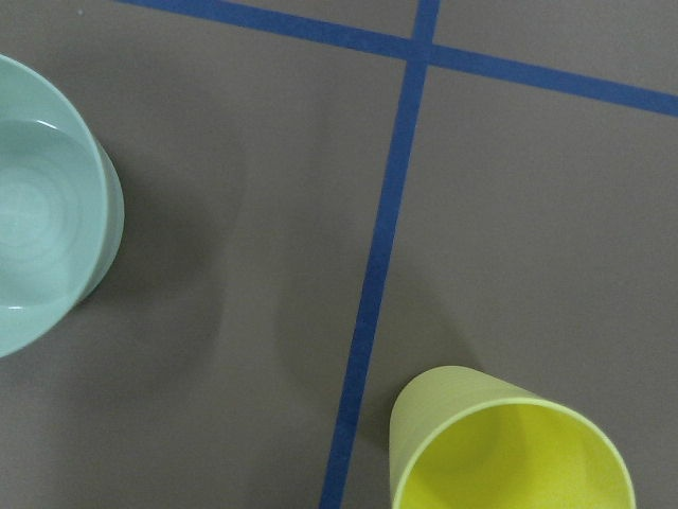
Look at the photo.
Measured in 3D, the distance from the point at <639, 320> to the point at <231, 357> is 19 cm.
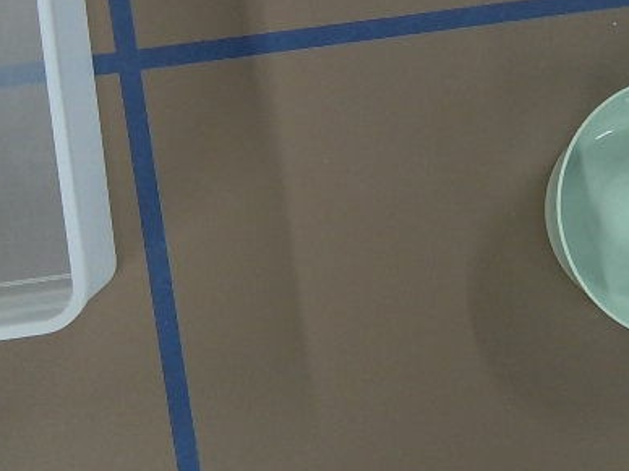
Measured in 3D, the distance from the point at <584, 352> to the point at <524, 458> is 6 cm.
